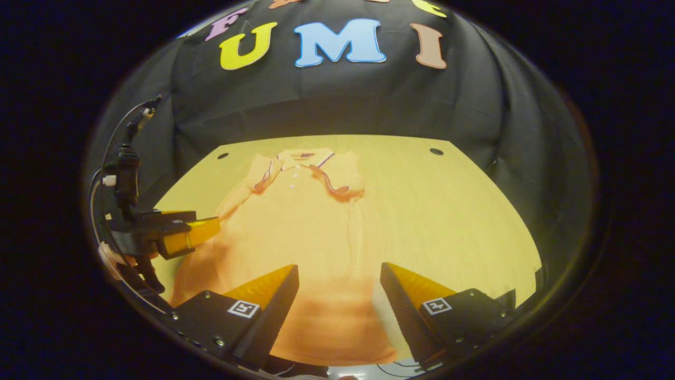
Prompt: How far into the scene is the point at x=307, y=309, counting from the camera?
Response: Somewhere near 16.8 cm.

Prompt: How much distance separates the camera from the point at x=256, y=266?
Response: Maybe 21.5 cm.

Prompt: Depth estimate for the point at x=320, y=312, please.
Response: It's roughly 16.5 cm from the lens.

